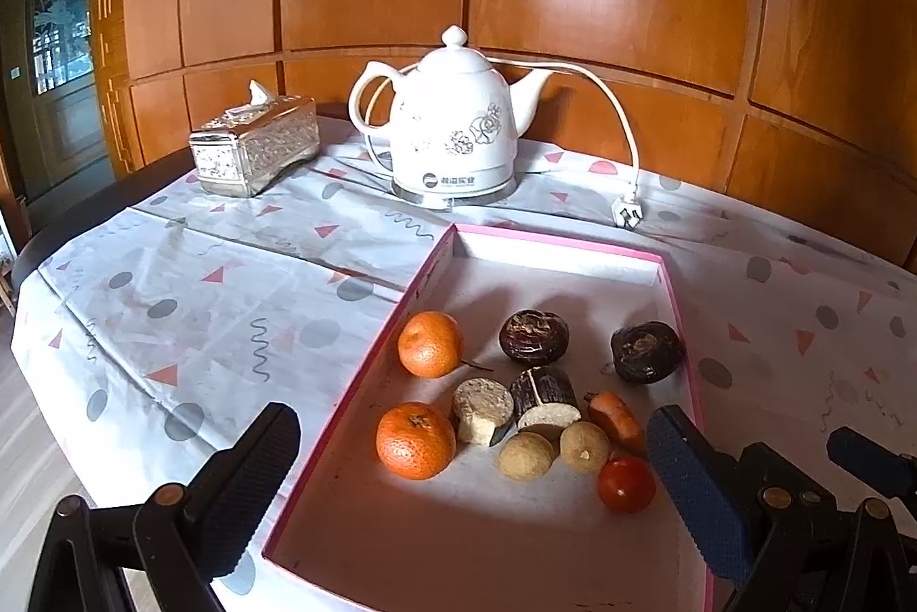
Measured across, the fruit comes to 0.04 metres.
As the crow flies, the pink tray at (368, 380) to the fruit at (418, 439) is 0.06 metres.
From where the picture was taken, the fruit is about 0.18 metres away.
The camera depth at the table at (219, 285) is 0.33 metres.
